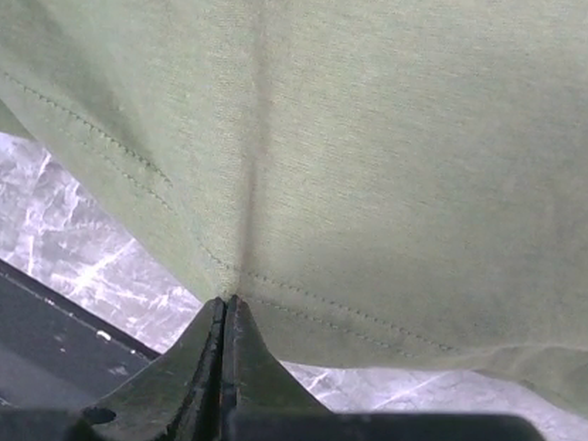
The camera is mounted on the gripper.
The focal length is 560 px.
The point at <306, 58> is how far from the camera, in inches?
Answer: 6.1
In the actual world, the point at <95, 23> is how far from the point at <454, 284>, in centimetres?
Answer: 13.0
